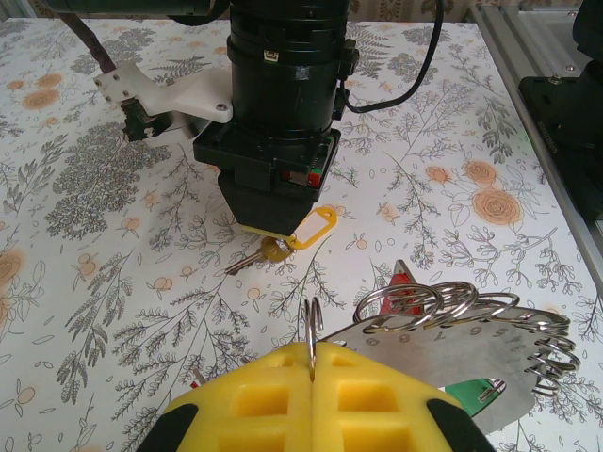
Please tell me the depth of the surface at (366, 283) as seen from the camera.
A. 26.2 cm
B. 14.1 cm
A. 26.2 cm
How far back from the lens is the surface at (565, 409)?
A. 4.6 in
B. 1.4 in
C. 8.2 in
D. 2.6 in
C. 8.2 in
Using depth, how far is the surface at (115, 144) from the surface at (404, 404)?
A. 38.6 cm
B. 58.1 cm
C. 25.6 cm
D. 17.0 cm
A. 38.6 cm
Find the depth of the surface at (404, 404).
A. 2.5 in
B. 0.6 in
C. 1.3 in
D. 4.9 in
A. 2.5 in
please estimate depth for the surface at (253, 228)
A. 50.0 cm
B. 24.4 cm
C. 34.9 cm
B. 24.4 cm
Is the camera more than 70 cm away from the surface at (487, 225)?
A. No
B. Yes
A. No
